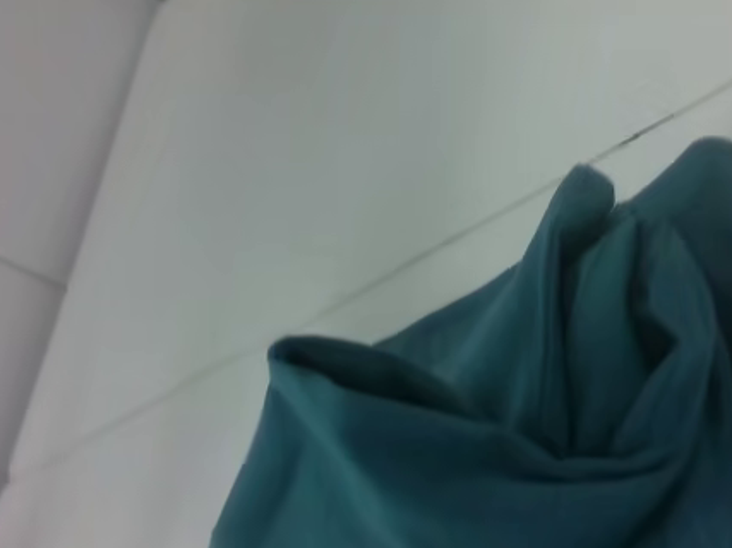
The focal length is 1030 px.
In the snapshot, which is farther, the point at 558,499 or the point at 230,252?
the point at 230,252

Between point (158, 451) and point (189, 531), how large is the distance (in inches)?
3.85

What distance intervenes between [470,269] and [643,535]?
0.192m

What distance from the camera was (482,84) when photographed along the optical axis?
555mm

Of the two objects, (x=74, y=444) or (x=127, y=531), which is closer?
(x=127, y=531)

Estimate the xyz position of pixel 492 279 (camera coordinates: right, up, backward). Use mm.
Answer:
(56, -3, -456)

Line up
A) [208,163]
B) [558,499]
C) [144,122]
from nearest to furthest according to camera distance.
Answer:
[558,499] < [208,163] < [144,122]

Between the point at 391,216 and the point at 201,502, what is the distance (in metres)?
0.197

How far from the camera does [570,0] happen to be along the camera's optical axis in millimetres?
522

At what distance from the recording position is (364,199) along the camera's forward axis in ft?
1.992

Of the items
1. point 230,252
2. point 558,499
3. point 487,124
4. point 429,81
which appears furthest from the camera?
point 230,252

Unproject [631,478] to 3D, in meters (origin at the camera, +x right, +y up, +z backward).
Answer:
(0.081, -0.063, -0.312)

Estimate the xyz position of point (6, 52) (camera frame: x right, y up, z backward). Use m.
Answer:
(-0.366, 0.225, -1.102)

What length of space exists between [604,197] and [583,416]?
0.309 ft

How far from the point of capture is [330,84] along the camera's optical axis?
729mm

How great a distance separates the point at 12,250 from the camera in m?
1.036

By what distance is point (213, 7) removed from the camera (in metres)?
1.070

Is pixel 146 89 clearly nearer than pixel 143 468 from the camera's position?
No

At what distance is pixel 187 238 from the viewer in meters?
0.823

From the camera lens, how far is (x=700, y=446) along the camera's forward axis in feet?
1.040

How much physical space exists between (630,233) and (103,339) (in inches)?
23.56

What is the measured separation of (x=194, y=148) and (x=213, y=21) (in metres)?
0.192

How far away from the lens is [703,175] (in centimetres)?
37.9
